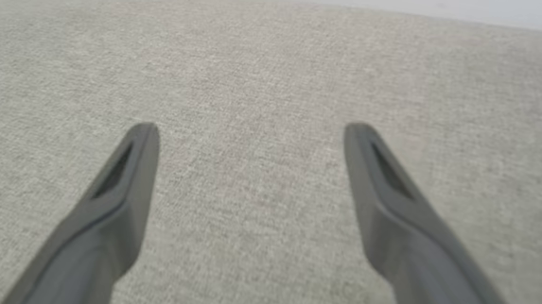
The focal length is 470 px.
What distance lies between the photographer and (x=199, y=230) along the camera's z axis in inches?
6.54

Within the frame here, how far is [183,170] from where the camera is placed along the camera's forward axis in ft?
0.623

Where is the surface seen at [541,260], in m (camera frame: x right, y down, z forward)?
(0.086, 0.034, 0.154)

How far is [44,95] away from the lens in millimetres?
237

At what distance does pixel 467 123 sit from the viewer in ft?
0.690

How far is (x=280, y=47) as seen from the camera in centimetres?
27.6

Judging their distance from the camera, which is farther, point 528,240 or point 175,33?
point 175,33

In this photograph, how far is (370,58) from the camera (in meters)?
0.264

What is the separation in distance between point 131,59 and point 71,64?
35 millimetres

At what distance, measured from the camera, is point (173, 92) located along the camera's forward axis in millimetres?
236

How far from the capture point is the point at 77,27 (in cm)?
30.9

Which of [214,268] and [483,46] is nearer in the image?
[214,268]

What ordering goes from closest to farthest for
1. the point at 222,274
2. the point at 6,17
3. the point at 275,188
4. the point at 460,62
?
the point at 222,274, the point at 275,188, the point at 460,62, the point at 6,17

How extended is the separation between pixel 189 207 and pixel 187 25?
0.570 feet

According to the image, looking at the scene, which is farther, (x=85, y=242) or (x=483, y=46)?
(x=483, y=46)

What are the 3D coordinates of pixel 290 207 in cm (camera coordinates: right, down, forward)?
(0.7, 2.0, 17.3)

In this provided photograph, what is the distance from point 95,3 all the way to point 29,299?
1.126 feet

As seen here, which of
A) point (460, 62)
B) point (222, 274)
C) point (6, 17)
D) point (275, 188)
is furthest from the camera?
point (6, 17)

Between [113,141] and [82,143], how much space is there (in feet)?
0.046

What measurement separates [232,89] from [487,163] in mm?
123

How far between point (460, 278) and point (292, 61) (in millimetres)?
202

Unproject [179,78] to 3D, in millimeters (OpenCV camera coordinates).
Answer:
(-50, -40, 246)

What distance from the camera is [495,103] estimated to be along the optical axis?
22.2cm
